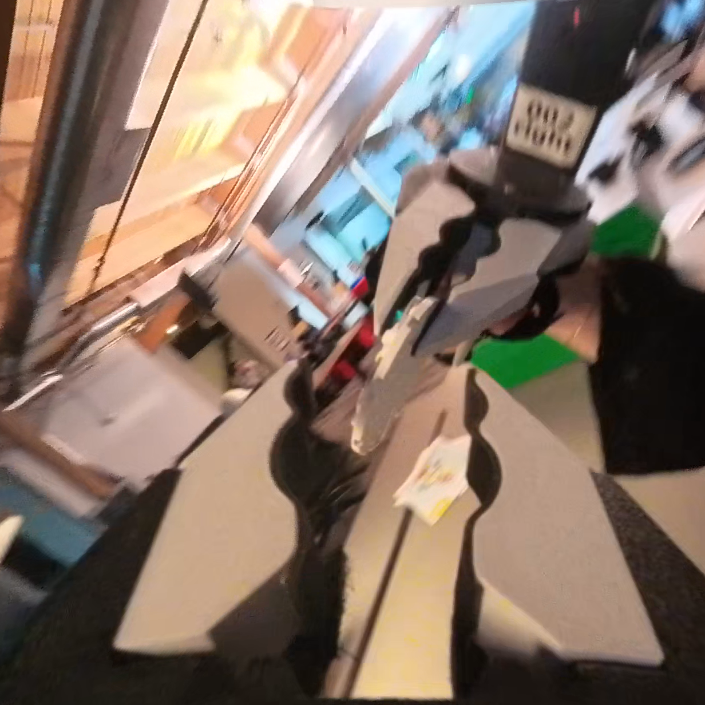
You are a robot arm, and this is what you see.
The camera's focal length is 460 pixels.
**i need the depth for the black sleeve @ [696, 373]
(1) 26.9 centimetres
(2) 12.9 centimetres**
1

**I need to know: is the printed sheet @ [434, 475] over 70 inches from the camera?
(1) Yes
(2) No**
2

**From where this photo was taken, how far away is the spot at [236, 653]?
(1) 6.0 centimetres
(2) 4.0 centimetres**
1

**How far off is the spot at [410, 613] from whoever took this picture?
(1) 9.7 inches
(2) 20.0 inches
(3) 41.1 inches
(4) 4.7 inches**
2

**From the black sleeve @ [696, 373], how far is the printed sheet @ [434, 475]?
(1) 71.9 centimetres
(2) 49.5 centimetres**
2

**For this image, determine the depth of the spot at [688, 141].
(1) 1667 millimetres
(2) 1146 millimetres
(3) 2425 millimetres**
2

